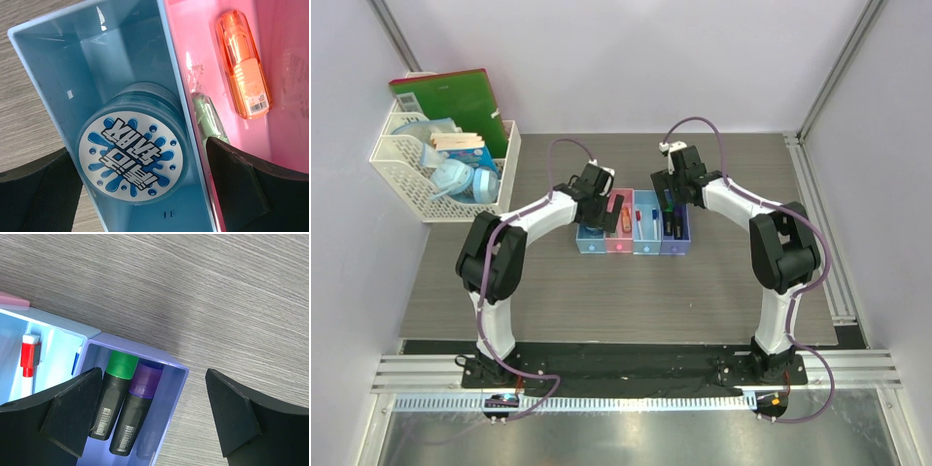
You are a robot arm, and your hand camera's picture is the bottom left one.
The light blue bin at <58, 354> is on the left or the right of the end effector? I'm going with left.
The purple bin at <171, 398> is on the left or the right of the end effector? I'm going with right.
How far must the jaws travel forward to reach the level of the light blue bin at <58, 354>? Roughly 3.7 cm.
